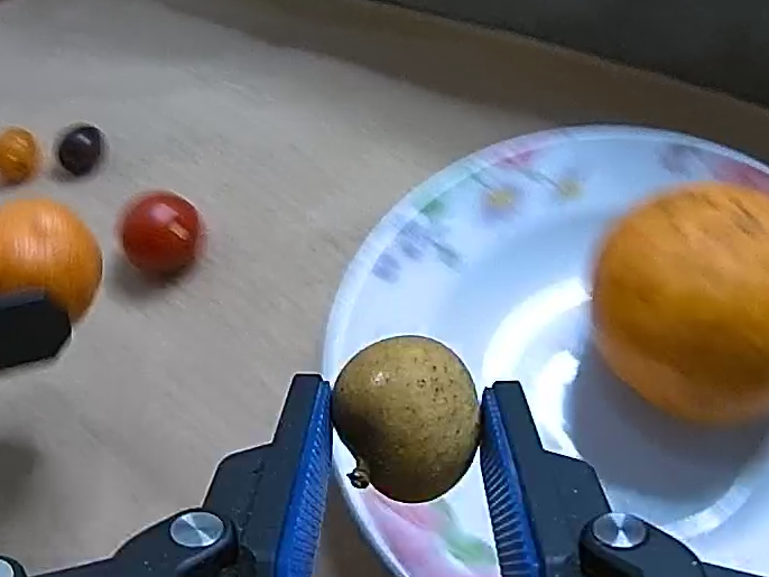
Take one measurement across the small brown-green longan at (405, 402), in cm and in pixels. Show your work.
Real size ~ 3.0 cm
Opposite edges: (405, 335), (405, 503)
Size in pixels = 503 - 335 = 168 px
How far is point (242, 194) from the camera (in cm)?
27.3
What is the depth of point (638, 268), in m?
0.17
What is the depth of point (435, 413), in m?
0.11
